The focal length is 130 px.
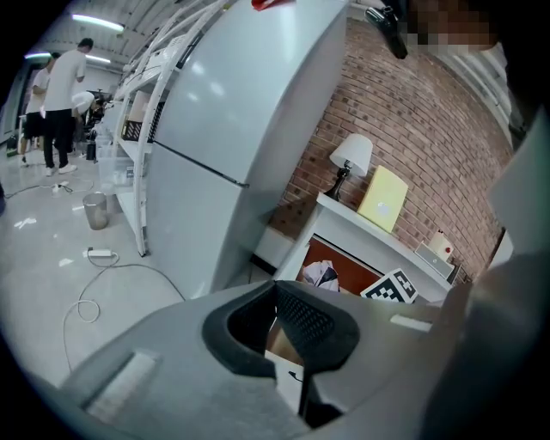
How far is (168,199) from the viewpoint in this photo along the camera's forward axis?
391 millimetres

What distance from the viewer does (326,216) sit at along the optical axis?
30.5 centimetres

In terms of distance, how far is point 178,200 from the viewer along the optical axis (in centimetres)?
37.4

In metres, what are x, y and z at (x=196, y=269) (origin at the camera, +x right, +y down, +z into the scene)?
(-0.310, 0.199, 0.445)

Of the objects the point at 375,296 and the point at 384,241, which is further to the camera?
the point at 384,241

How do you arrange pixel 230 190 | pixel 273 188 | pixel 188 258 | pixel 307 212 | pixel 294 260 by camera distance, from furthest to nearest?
1. pixel 307 212
2. pixel 273 188
3. pixel 188 258
4. pixel 294 260
5. pixel 230 190

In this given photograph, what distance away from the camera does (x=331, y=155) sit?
62.3cm

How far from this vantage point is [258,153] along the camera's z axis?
27.3 centimetres

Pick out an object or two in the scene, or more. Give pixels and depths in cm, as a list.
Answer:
- tall grey cabinet [232,111]: 25.0 cm

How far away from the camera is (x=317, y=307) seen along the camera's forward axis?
0.06 m

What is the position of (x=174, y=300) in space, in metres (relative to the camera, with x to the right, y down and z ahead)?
(-0.566, 0.460, 0.550)

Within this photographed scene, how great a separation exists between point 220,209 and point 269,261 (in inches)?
30.54

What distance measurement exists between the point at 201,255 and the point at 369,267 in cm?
53.1

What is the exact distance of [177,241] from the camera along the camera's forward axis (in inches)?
17.22

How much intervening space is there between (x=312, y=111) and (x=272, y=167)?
0.33 metres

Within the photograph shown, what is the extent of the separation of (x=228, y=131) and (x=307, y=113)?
0.33 m

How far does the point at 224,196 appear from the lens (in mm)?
312

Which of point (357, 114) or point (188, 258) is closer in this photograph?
point (188, 258)
